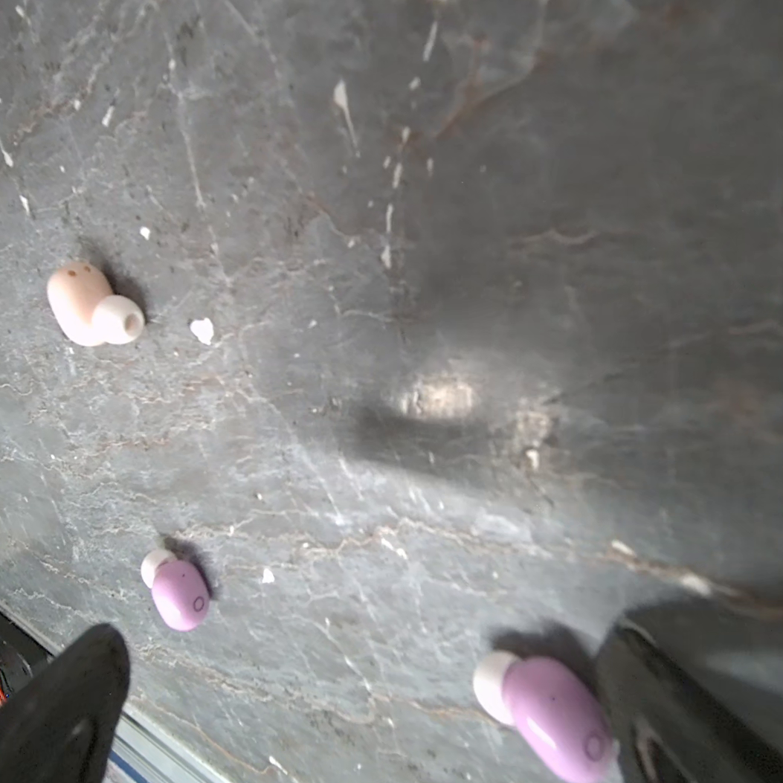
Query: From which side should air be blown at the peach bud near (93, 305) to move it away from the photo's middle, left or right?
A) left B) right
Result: B) right
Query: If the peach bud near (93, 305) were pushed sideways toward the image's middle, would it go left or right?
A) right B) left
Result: A) right
